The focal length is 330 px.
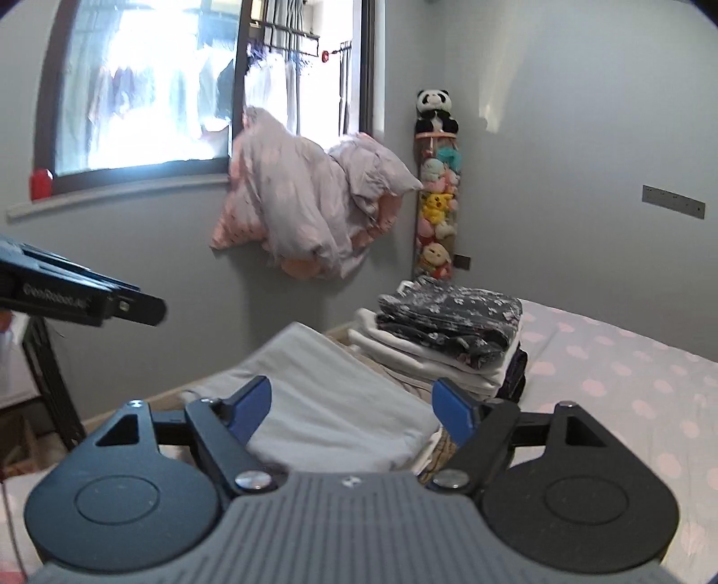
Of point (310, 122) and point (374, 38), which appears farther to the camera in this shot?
point (310, 122)

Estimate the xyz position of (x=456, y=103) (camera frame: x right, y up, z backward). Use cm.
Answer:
(67.1, 128.6, -182.1)

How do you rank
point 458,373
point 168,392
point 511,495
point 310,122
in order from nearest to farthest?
point 511,495
point 458,373
point 168,392
point 310,122

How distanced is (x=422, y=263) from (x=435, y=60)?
1.409 m

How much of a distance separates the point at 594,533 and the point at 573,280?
6.346 feet

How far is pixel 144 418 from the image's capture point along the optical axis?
7.3 cm

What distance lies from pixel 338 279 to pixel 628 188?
5.427ft

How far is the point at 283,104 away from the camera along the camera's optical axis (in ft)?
6.854

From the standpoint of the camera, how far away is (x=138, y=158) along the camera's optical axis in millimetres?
1025

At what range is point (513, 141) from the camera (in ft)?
5.359

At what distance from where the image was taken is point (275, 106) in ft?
6.710

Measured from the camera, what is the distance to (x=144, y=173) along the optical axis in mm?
971

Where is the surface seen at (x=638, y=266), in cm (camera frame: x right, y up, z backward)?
(148.8, 18.5, -126.2)

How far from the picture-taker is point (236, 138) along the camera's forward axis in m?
1.209

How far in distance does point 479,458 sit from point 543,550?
29 millimetres

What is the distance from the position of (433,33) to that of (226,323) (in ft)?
7.343

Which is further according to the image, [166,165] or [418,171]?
[418,171]

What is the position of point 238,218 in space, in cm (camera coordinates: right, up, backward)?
(-42.1, 31.1, -116.5)

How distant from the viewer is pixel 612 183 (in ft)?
4.213

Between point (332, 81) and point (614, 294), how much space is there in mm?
2663

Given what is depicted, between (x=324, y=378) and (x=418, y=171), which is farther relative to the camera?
(x=418, y=171)

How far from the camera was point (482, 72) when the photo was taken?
5.335ft

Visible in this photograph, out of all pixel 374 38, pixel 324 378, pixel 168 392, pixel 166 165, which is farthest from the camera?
pixel 374 38
